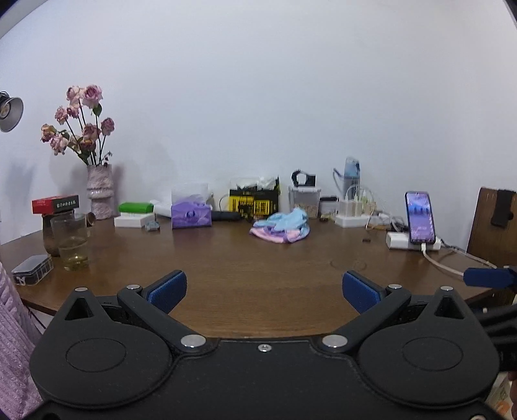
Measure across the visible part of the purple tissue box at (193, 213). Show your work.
True size ≈ 13.1 cm
Edges: (171, 215), (211, 213)
Size in the image = √((211 - 171)² + (215 - 213)²) = 40 px
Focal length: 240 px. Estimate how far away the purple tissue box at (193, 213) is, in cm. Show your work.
Depth = focal length × true size / size in the image = 240 × 13.1 / 40 = 78.6 cm
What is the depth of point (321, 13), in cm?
85.8
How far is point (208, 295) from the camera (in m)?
0.342
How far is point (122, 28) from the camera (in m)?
0.832
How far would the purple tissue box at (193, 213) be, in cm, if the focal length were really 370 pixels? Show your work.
Depth = focal length × true size / size in the image = 370 × 13.1 / 40 = 121.2 cm
